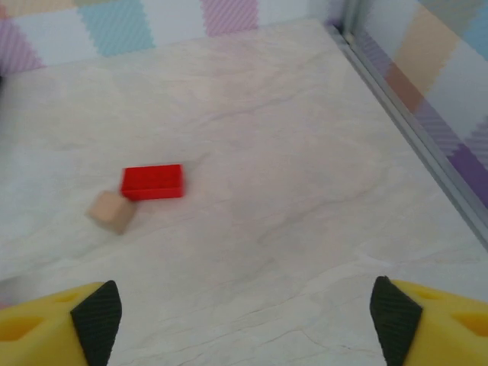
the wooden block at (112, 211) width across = 4 centimetres
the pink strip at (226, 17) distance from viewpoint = 48 centimetres
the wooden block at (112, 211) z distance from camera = 29 centimetres
